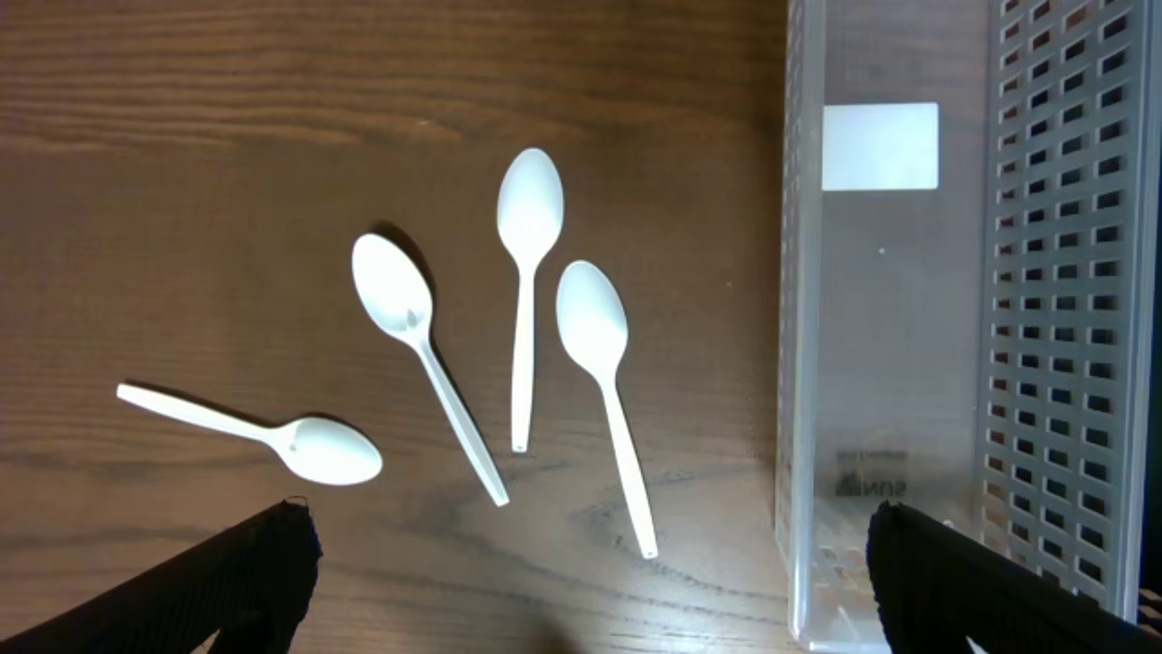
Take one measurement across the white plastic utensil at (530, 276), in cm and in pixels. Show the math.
Actual size ≈ 14.8 cm
Edge pixels: (530, 149), (530, 415)
Size in pixels = 415 - 149 = 266 px
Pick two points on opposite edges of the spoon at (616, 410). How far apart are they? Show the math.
Actual size ≈ 16.6 cm
Edge pixels: (574, 262), (657, 550)
Size in pixels = √((657 - 574)² + (550 - 262)²) = 300 px
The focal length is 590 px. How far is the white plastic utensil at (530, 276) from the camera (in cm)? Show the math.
Distance = focal length × actual size / size in pixels = 590 × 14.8 / 266 = 32.8 cm
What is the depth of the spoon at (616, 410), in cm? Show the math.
Distance = focal length × actual size / size in pixels = 590 × 16.6 / 300 = 32.6 cm
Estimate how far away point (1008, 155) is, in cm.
29.3
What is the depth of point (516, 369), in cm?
33.1
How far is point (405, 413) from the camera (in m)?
0.34
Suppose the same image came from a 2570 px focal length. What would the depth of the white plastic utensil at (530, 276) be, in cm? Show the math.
Distance = focal length × actual size / size in pixels = 2570 × 14.8 / 266 = 143.0 cm
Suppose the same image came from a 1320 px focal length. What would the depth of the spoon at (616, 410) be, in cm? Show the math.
Distance = focal length × actual size / size in pixels = 1320 × 16.6 / 300 = 73.0 cm
